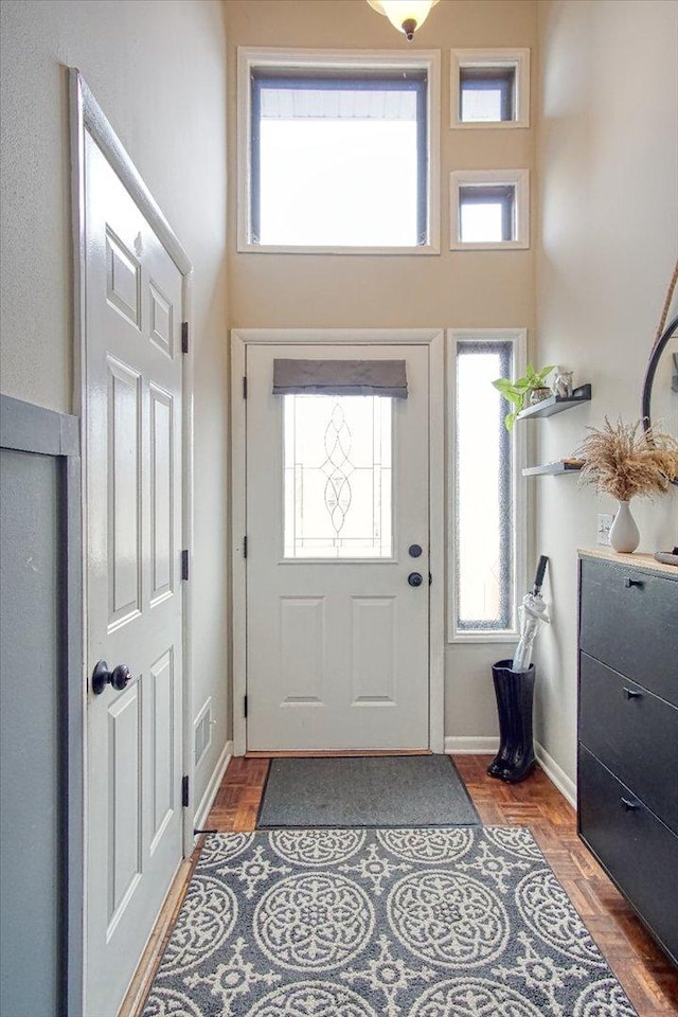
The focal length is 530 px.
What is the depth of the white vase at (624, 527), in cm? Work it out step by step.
Endpoints: (624, 500), (624, 554)
Actual span ≈ 18.1 cm
Span in pixels = 554 - 500 = 54 px
Depth = focal length × actual span / span in pixels = 530 × 18.1 / 54 = 177.6 cm
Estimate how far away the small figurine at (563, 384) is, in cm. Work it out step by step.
Endpoints: (561, 367), (561, 397)
Actual span ≈ 13.1 cm
Span in pixels = 397 - 367 = 30 px
Depth = focal length × actual span / span in pixels = 530 × 13.1 / 30 = 231.4 cm
